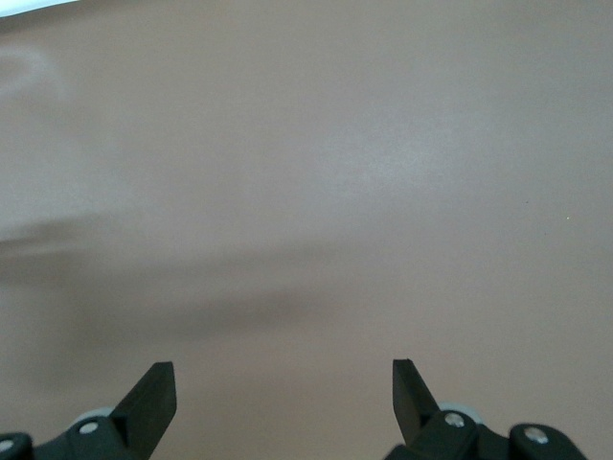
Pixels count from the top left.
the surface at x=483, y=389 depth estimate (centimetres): 59.5
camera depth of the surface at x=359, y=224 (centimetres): 58.8
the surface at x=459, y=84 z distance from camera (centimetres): 55.7
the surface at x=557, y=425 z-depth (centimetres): 59.1
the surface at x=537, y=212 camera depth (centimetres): 56.5
